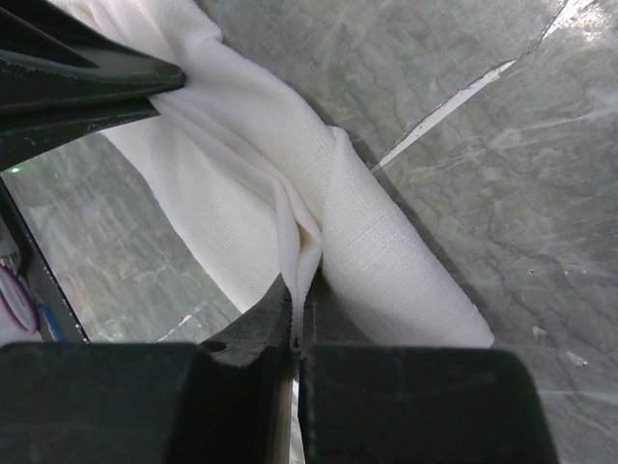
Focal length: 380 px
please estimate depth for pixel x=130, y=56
Roughly 14.7 centimeters from the viewpoint.

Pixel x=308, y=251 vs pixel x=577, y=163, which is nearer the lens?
pixel x=577, y=163

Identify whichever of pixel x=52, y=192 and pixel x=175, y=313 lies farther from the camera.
Pixel x=52, y=192 is the farther one.

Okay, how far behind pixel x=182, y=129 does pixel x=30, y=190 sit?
My estimate is 17.7 centimeters.

